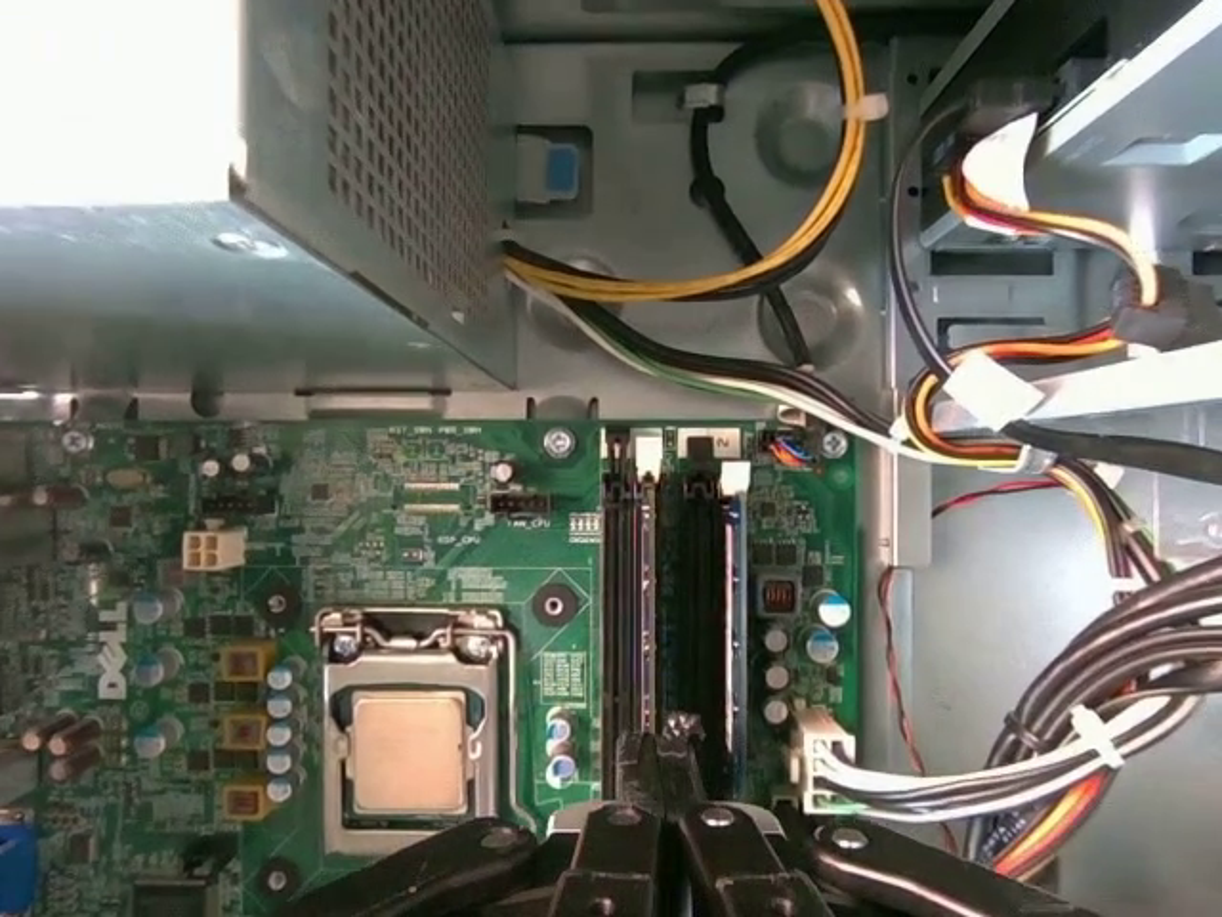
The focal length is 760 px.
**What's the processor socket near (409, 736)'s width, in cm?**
I'd put it at 3.1 centimeters.

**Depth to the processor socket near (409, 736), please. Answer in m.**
I'd estimate 0.197 meters.

